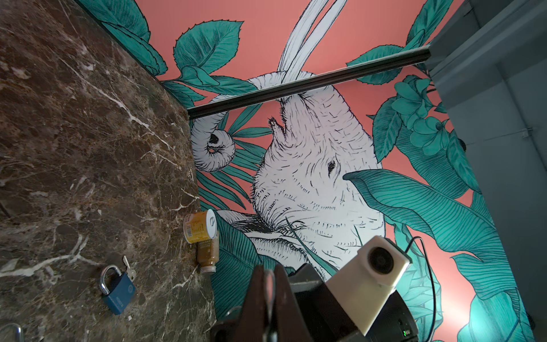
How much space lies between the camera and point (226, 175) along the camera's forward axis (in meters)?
0.733

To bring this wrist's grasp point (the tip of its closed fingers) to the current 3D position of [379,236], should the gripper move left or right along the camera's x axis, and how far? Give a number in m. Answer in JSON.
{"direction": "right", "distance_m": 0.110}

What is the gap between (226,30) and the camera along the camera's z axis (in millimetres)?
487

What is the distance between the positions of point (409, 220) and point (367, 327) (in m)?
0.622

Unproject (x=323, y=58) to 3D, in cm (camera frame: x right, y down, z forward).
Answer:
(19.5, -34.6, 67.0)

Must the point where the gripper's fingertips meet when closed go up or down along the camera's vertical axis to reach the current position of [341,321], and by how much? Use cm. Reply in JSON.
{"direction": "down", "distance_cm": 7.9}

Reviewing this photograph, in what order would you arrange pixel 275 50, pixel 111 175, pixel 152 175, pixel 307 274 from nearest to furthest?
pixel 307 274 < pixel 111 175 < pixel 152 175 < pixel 275 50

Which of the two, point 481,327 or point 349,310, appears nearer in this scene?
point 349,310

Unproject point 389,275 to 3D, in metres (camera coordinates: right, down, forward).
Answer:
(0.108, 0.092, 0.170)

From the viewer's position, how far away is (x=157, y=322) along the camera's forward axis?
0.343 metres

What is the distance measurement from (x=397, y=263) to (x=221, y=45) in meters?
0.577

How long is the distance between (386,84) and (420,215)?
46.8 centimetres

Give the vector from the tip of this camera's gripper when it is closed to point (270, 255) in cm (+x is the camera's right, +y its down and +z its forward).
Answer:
(0.9, 24.7, 57.9)

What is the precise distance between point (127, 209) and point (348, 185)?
64.3cm

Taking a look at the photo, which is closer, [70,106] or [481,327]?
[70,106]

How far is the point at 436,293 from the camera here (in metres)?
0.619

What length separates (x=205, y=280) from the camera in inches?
21.82

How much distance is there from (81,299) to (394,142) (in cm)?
87.0

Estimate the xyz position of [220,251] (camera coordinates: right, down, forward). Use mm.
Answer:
(-169, 288, 686)

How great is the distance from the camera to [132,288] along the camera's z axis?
0.953 feet

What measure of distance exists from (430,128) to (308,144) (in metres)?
0.449

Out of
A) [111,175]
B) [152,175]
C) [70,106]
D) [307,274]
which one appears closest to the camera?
[307,274]

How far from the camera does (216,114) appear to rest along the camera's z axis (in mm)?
777

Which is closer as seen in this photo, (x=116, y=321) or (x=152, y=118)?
(x=116, y=321)

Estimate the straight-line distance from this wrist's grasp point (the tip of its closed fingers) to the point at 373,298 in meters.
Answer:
0.144

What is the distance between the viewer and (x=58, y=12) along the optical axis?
28.0cm

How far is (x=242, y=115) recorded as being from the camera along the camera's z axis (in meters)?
0.769
